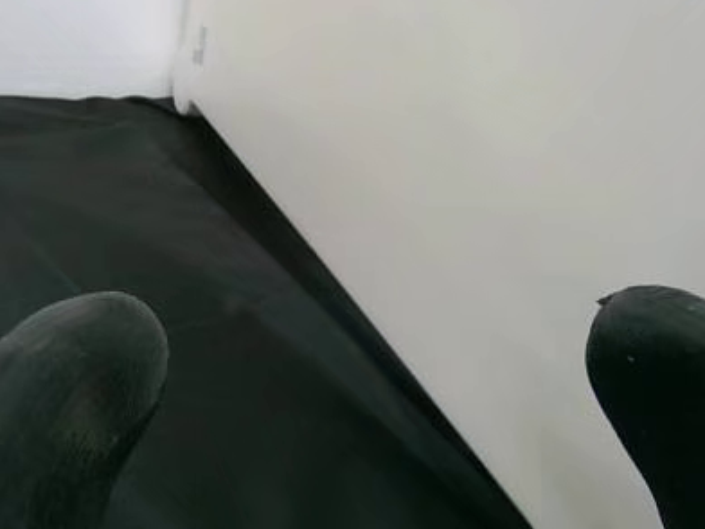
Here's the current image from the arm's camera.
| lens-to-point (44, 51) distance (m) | 0.505 |
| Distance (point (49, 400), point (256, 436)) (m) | 0.209 |
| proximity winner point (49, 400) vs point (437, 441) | point (49, 400) |
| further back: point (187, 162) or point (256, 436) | point (187, 162) |
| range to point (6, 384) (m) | 0.068 |
